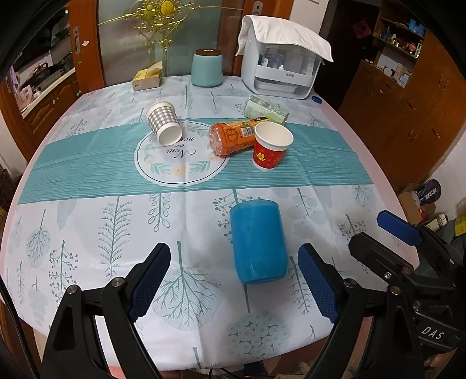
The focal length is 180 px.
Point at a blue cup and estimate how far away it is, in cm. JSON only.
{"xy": [259, 250], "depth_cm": 20.2}
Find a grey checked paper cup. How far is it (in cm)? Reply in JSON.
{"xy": [160, 116], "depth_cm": 31.3}
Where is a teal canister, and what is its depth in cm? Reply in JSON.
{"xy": [206, 68], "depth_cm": 47.5}
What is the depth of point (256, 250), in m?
0.202
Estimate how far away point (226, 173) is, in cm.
32.7
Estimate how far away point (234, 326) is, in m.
0.189
